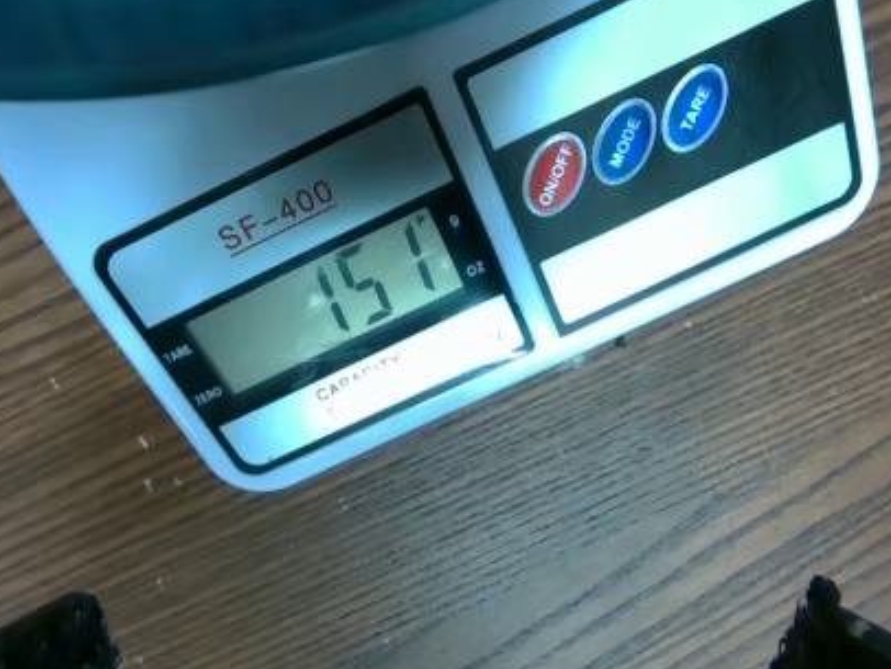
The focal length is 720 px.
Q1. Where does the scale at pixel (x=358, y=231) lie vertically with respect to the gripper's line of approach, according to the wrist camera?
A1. 0.039 metres up.

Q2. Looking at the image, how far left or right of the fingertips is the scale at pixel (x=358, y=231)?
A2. 0.018 metres left.

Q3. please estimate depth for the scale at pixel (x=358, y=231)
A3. About 0.134 metres.

